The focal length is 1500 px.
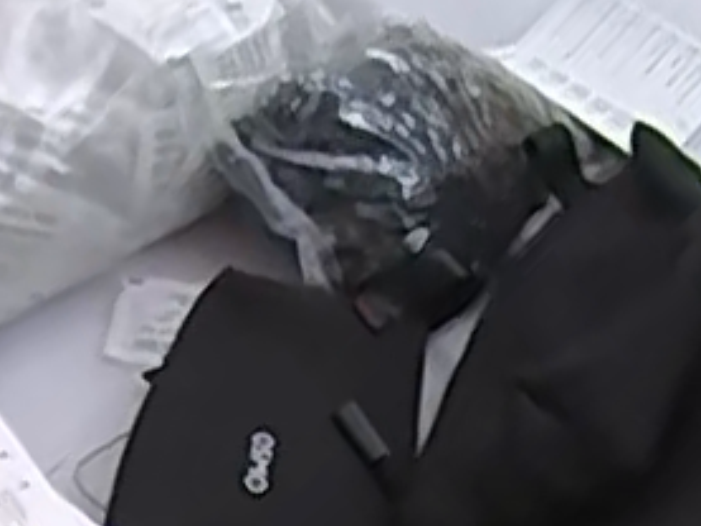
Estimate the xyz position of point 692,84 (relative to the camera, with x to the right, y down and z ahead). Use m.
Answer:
(0.152, -0.079, 0.699)

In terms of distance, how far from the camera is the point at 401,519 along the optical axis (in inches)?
18.89

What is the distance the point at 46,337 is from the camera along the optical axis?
0.548 m

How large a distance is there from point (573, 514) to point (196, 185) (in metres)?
0.217

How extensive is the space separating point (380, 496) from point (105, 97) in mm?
181

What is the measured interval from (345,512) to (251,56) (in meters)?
0.193

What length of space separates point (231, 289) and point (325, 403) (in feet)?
0.190

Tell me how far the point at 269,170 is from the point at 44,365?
0.369ft

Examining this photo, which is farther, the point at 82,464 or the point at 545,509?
the point at 82,464

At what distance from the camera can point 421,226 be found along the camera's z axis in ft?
1.887

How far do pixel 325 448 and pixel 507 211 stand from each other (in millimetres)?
144

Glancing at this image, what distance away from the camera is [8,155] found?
524 millimetres

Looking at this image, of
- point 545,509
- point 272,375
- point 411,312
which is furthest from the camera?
point 411,312

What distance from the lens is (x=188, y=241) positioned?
60.9 centimetres

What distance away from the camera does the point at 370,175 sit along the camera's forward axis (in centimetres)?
57.0

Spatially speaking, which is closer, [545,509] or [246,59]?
[545,509]

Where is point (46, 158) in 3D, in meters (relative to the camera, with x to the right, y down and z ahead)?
(-0.108, -0.038, 0.532)

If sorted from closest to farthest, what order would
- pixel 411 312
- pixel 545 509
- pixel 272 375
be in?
pixel 545 509 → pixel 272 375 → pixel 411 312

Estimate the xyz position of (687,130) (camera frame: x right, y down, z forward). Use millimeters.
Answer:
(147, -58, 685)

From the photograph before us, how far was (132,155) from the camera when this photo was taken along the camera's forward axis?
22.07 inches

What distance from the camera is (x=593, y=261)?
532 mm

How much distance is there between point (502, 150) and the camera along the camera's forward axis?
59.5 centimetres
